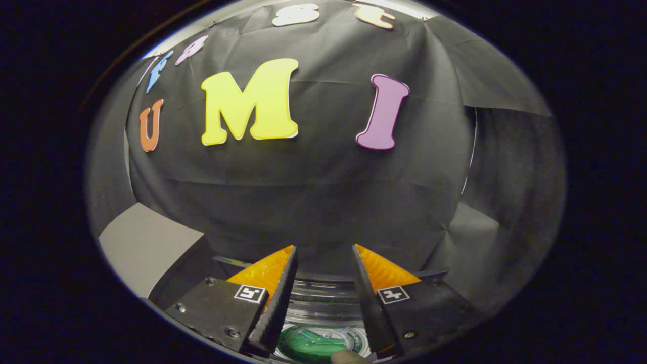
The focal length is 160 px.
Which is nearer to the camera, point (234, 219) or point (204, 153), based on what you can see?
point (204, 153)

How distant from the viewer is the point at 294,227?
60.2 centimetres

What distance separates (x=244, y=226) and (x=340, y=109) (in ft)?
2.019

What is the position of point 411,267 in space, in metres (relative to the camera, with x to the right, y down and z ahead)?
(0.380, 0.435, 0.572)

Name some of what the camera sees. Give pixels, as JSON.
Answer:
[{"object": "washing machine", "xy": [318, 296]}]

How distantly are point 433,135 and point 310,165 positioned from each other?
1.407 feet

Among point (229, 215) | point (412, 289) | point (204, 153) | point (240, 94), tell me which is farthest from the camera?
point (229, 215)

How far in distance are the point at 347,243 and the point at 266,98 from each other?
68.5 cm

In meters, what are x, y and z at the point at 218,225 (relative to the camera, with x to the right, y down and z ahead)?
(-0.497, 0.219, 0.593)

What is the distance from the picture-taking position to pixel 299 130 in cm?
45.3

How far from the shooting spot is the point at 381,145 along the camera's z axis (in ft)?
1.588

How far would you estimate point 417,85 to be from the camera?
0.385 meters

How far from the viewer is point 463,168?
405mm

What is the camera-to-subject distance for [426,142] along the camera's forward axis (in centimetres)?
45.6

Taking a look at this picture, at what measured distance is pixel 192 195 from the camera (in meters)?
0.525

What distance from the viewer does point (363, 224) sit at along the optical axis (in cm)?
60.2

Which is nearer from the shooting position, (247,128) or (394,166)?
(247,128)

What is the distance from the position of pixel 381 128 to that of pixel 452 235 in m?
0.512
